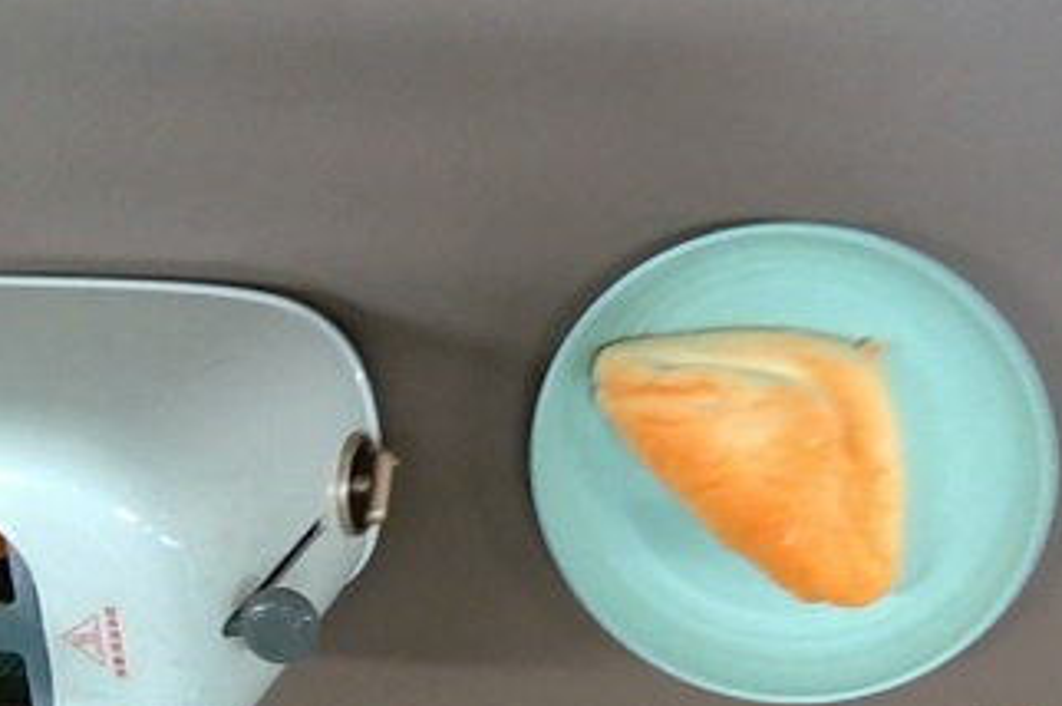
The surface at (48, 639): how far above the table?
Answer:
approximately 16.1 centimetres
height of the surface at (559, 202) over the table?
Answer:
approximately 0.0 centimetres
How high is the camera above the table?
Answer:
approximately 47.2 centimetres
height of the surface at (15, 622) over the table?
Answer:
approximately 15.6 centimetres
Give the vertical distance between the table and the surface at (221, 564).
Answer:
approximately 14.3 centimetres
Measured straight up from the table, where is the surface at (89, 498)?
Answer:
approximately 15.9 centimetres
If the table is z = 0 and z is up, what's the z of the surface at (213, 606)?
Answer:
approximately 15.0 centimetres
